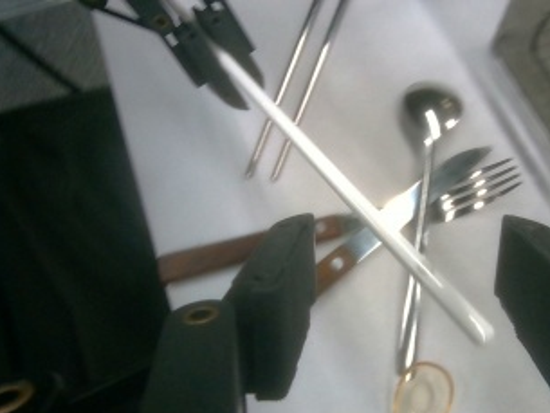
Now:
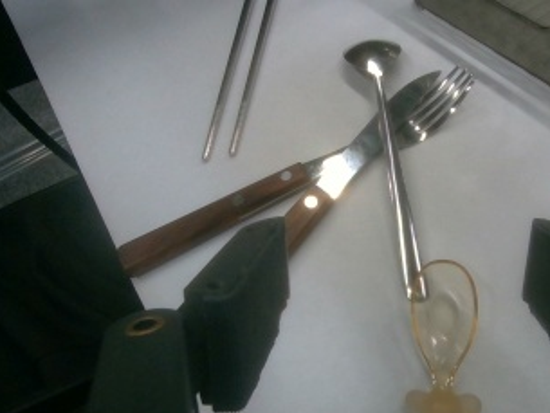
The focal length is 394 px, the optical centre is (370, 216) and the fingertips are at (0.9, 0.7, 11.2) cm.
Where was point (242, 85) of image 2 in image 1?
[298, 99]
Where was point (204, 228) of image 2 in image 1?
[239, 258]
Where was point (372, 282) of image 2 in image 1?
[371, 349]
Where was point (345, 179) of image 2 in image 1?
[367, 250]
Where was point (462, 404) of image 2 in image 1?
out of view
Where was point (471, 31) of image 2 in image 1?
[537, 102]
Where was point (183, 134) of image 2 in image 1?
[229, 142]
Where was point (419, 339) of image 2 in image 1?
out of view
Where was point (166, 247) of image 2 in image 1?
[204, 267]
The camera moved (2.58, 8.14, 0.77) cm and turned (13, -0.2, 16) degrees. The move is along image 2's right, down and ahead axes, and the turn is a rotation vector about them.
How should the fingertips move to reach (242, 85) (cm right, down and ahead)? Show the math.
Match in image 1: (298, 99)
Lens distortion: small
Without the rotation = (298, 99) rotated by (-13, 0.2, -16) degrees = (286, 214)
Parallax in y = 214 - 85 = 129 px
Pixels from centre = 214 - 216 = -2 px
Depth = (focal length * move down - pixels from centre * move ahead) / parallax = (394 * 8.14 - (-2) * 0.77) / 129 = (3207.16 - (-1.54)) / 129 = 3208.7 / 129 = 24.9 cm
Right of the camera ~ -8.2 cm
Down from the camera ~ -8.4 cm
Offset = (right, down, depth) - fingertips = (-8.2, -8.4, 24.9) - (0.9, 0.7, 11.2) = (-9.1, -9.1, 13.7) cm
Between the fingers? no
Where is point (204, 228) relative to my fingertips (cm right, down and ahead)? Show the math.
Match in image 1: (239, 258)
Lens distortion: small
Without the rotation = (239, 258) rotated by (-13, 0.2, -16) degrees = (263, 389)
Parallax in y = 389 - 228 = 161 px
Pixels from centre = 389 - 216 = 173 px
Depth = (focal length * move down - pixels from centre * move ahead) / parallax = (394 * 8.14 - 173 * 0.77) / 161 = (3207.16 - 133.21) / 161 = 3073.95 / 161 = 19.1 cm
Right of the camera = (x - centre x) * depth / focal length = (204 - 370) * 19.1 / 394 = -8.0 cm
Down from the camera = (y - centre y) * depth / focal length = (228 - 216) * 19.1 / 394 = 0.6 cm
Offset = (right, down, depth) - fingertips = (-8.0, 0.6, 19.1) - (0.9, 0.7, 11.2) = (-8.9, -0.1, 7.9) cm
Between the fingers? no
